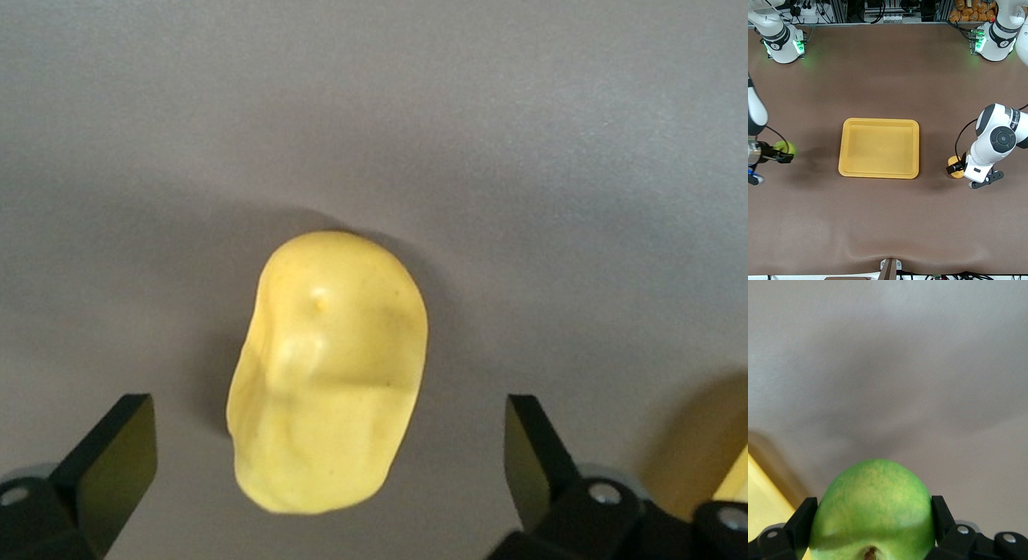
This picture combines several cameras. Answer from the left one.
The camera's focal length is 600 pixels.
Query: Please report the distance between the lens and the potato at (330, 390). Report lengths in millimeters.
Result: About 180 mm.
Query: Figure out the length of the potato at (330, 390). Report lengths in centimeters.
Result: About 9.0 cm.
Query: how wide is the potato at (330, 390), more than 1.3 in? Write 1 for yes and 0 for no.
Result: 1
